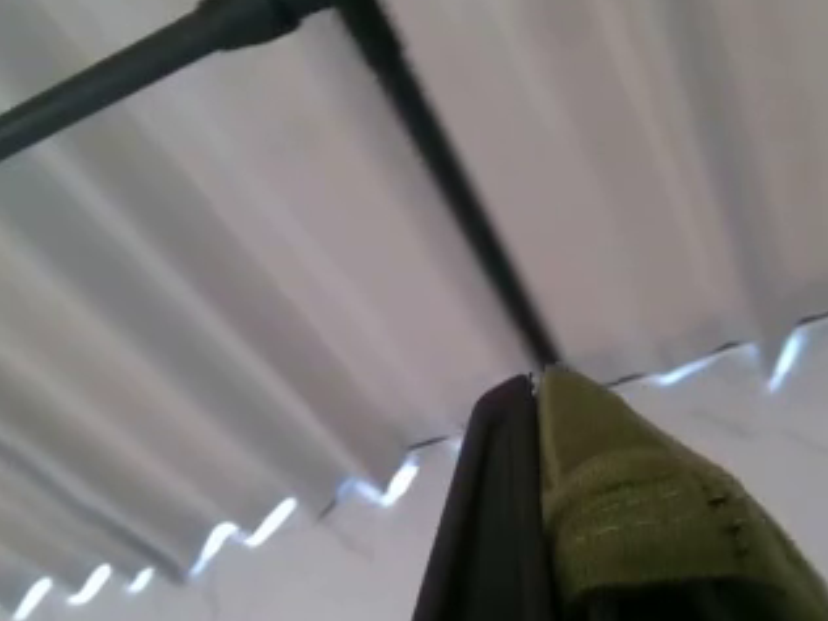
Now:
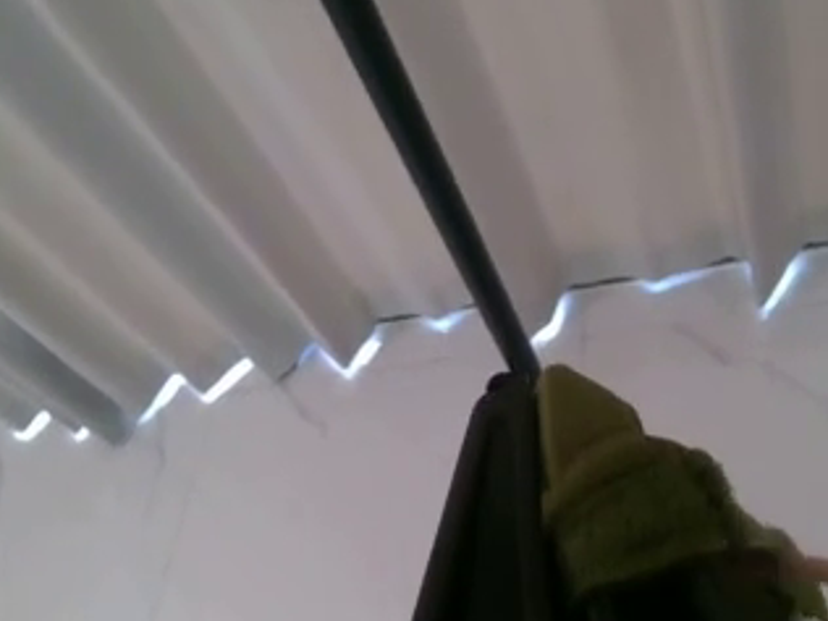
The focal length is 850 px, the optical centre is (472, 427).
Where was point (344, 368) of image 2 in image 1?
[382, 495]
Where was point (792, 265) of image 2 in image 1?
[792, 340]
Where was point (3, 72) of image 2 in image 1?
[58, 258]
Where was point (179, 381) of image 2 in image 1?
[226, 529]
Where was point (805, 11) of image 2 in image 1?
[761, 113]
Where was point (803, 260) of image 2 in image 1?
[801, 334]
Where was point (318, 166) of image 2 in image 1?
[342, 307]
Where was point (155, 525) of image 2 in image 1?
out of view
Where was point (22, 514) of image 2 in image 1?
out of view
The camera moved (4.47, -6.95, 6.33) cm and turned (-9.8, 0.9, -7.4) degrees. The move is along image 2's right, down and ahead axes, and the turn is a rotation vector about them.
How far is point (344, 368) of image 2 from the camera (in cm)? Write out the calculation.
Same point in image 1: (382, 495)
Lens distortion: small
Without the rotation = (382, 495) rotated by (9.8, -0.9, 7.4) degrees = (370, 337)
Disparity in y = 337 − 368 = -31 px
Pixels from centre = 337 − 427 = -90 px
Depth = (focal length × move down − pixels from centre × move ahead) / disparity = (850 × (-6.95) − (-90) × 6.33) / (-31) = (-5907.5 − (-569.7)) / (-31) = -5337.8 / (-31) = 172.2 cm
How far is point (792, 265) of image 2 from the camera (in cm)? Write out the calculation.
Same point in image 1: (792, 340)
Lens distortion: small
Without the rotation = (792, 340) rotated by (9.8, -0.9, 7.4) degrees = (804, 233)
Disparity in y = 233 − 265 = -32 px
Pixels from centre = 233 − 427 = -194 px
Depth = (focal length × move down − pixels from centre × move ahead) / disparity = (850 × (-6.95) − (-194) × 6.33) / (-32) = (-5907.5 − (-1228.02)) / (-32) = -4679.48 / (-32) = 146.2 cm
